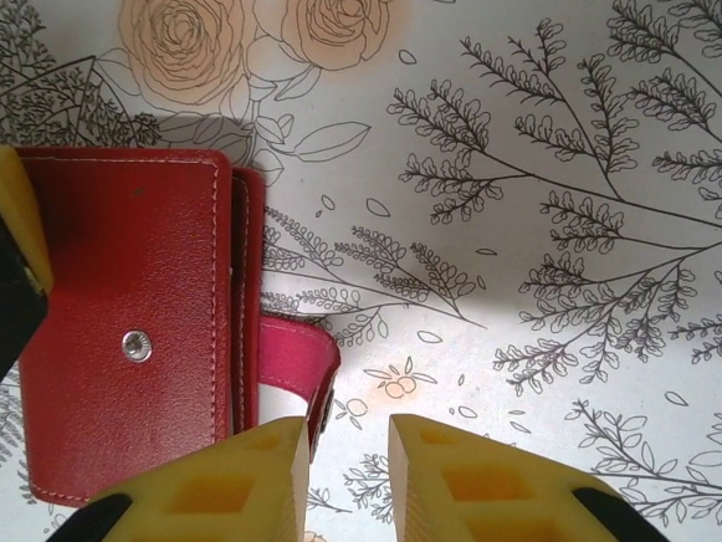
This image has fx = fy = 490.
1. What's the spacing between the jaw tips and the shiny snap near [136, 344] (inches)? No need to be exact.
3
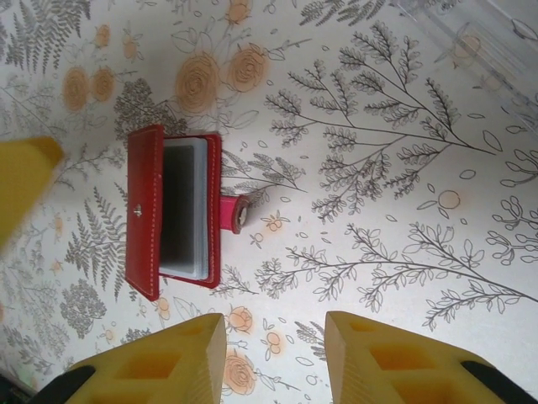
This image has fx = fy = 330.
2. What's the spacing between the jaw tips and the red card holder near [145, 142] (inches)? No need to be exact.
6
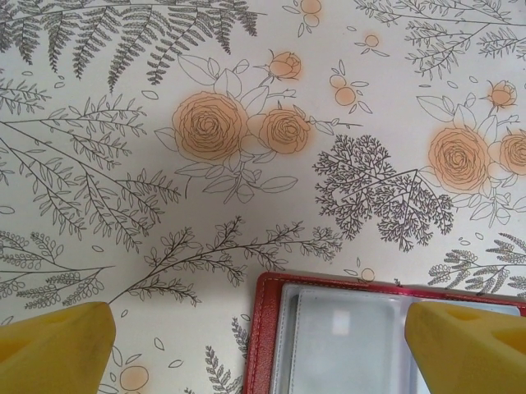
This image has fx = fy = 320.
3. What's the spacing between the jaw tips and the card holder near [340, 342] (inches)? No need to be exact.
3
